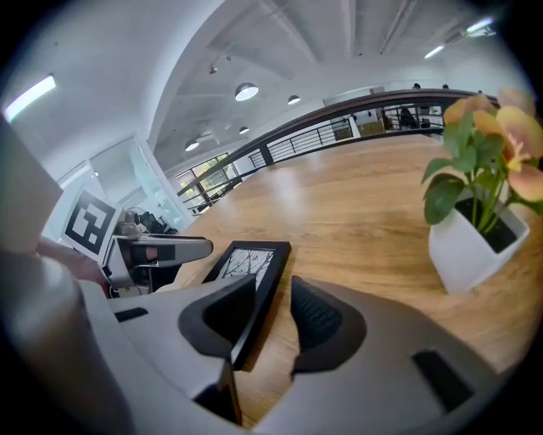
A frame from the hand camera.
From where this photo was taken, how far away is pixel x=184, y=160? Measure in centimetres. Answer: 386.2 cm
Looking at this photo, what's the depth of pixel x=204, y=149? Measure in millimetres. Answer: 4416 mm
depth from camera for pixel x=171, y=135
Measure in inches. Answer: 121.2 in
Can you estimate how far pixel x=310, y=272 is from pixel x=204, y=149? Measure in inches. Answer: 225.9 in
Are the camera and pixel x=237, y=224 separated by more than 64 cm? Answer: no
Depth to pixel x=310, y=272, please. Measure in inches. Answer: 5.2 in
